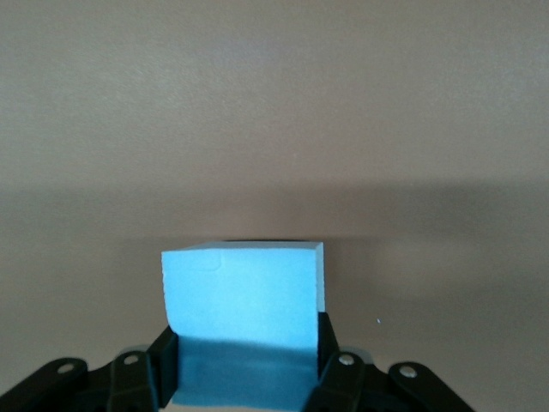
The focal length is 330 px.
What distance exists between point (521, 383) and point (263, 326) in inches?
6.67

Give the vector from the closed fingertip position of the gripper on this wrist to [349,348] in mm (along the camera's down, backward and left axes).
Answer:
(21, -26, -53)

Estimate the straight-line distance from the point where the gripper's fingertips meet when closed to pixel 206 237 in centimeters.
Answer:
6.0

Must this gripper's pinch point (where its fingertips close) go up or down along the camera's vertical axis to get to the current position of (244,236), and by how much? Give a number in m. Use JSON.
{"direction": "up", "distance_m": 0.043}

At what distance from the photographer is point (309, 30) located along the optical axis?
16.7cm

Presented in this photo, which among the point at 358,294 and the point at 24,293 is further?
the point at 24,293

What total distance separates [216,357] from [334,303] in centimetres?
8.6

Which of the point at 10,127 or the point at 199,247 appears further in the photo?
the point at 10,127

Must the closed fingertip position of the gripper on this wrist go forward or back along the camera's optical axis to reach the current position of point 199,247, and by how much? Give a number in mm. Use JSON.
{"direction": "back", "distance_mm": 18}

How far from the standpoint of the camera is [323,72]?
170 mm

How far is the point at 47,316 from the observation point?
0.216 m

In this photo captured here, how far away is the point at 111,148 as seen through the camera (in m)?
0.190

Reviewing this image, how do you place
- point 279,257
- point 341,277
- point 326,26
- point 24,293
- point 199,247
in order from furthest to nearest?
point 24,293 → point 341,277 → point 326,26 → point 199,247 → point 279,257

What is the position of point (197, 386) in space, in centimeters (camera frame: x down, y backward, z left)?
(7.1, -13.0, 3.1)

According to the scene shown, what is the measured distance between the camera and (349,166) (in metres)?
0.178

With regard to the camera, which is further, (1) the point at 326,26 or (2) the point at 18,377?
(2) the point at 18,377

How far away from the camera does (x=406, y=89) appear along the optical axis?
0.168 meters

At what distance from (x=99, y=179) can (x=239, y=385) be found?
0.141 metres

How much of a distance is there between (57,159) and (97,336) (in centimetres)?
11.5

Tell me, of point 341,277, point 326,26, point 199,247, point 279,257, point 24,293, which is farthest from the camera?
point 24,293

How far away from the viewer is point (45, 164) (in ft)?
0.642

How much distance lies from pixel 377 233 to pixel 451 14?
0.114 meters

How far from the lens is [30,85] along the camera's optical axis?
0.188 metres

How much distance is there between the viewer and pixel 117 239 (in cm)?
20.0

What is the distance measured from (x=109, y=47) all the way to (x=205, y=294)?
0.145 meters

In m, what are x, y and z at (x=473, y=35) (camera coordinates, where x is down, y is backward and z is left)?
(-0.084, -0.160, -0.096)

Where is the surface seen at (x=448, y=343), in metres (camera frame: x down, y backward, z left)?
(0.079, -0.191, -0.099)
